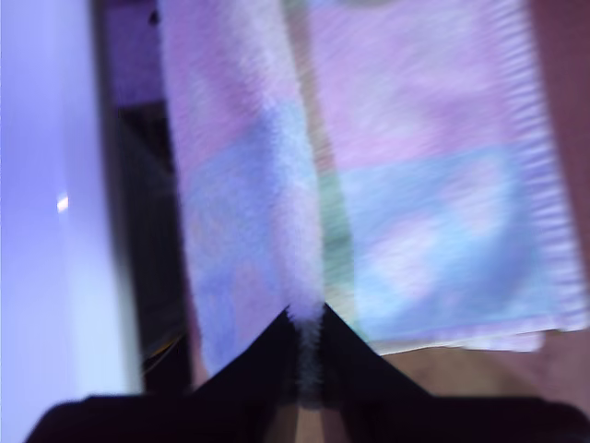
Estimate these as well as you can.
Prompt: please estimate depth for the tea towel @ (x=415, y=185)
Response: 18.4 cm

Prompt: As seen in the photo, which lies farther from the camera: the spot at pixel (x=277, y=318) or the spot at pixel (x=531, y=113)?
Response: the spot at pixel (x=531, y=113)

Prompt: Estimate the camera's range to the spot at pixel (x=378, y=420).
Response: 6.0 cm

Prompt: Order the spot at pixel (x=289, y=374) and the spot at pixel (x=484, y=137) by distance to the camera: which is closest?
Response: the spot at pixel (x=289, y=374)

